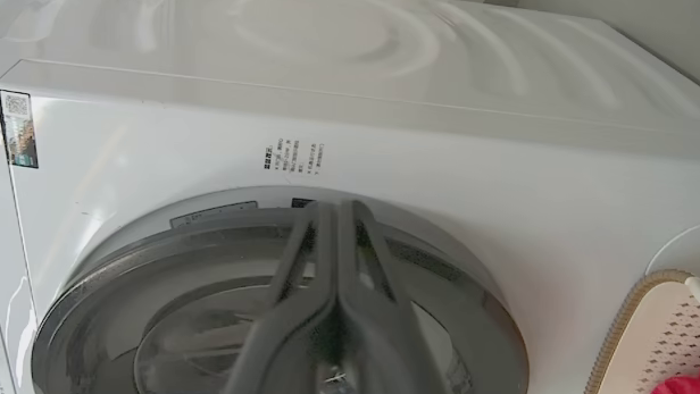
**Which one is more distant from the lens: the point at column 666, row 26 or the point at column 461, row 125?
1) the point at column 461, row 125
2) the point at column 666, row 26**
2

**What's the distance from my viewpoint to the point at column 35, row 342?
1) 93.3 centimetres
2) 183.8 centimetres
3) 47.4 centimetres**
3

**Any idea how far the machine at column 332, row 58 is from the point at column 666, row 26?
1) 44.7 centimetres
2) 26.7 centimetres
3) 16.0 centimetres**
1

